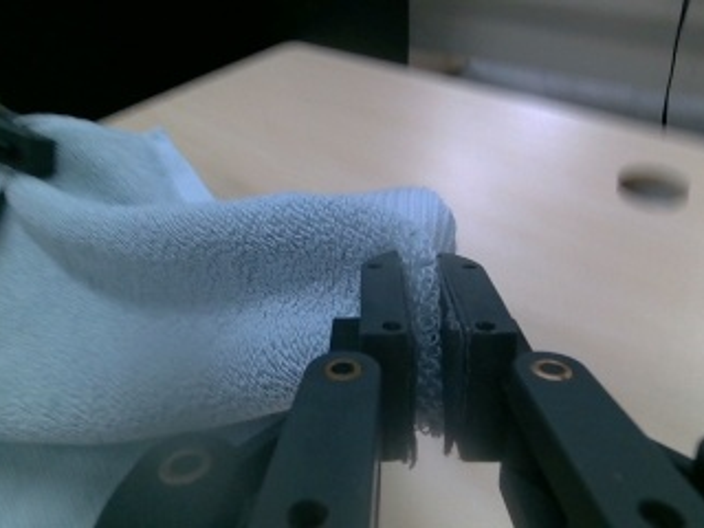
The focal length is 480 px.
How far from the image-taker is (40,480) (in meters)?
0.22

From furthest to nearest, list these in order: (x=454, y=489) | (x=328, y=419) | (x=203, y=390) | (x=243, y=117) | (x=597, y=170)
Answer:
1. (x=243, y=117)
2. (x=597, y=170)
3. (x=454, y=489)
4. (x=203, y=390)
5. (x=328, y=419)

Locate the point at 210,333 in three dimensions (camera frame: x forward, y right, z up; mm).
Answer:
(155, -45, -22)

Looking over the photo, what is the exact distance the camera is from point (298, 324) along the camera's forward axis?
136 millimetres

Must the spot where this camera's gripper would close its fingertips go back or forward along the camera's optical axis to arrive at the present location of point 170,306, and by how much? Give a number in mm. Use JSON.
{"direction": "forward", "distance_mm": 57}

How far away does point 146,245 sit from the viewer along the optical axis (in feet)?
0.55

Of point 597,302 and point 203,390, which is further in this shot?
point 597,302

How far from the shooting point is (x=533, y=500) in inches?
2.60

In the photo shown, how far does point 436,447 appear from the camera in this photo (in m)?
0.22

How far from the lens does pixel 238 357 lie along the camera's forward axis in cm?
13.9

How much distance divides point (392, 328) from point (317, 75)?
21.00 inches

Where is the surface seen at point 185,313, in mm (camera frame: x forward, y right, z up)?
(166, -57, -17)

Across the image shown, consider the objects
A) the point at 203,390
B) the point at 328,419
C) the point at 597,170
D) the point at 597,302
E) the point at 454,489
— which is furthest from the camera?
the point at 597,170

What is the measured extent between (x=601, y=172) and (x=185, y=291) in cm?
30.4

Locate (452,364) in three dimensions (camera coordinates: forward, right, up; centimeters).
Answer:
(8.3, 1.8, -1.8)

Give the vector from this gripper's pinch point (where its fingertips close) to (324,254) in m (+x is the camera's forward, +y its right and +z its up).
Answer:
(0.025, -0.022, 0.009)

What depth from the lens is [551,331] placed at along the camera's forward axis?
0.25 meters

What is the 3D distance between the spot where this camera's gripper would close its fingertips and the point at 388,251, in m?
0.01

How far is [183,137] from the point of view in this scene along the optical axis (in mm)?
498

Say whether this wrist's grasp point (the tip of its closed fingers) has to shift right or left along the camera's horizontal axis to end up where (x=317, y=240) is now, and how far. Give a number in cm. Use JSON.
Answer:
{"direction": "left", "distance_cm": 2.4}

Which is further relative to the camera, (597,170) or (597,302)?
(597,170)

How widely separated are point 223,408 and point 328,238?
5.5cm

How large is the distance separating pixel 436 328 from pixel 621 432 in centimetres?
4.2

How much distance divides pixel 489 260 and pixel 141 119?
1.462 feet

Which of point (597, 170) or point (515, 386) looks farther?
point (597, 170)

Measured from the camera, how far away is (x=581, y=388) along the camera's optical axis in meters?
0.06
